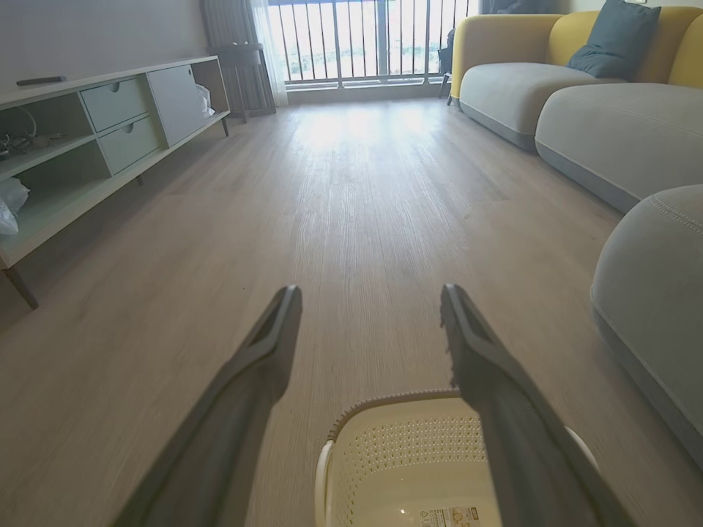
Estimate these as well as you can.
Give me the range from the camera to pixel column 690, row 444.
Approximately 465 mm.
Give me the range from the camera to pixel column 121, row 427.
Approximately 692 mm.
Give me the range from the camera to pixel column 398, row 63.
Approximately 3478 mm.
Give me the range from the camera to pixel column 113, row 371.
Approximately 809 mm.
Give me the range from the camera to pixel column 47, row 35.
Approximately 1474 mm.
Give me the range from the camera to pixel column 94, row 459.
Approximately 641 mm.
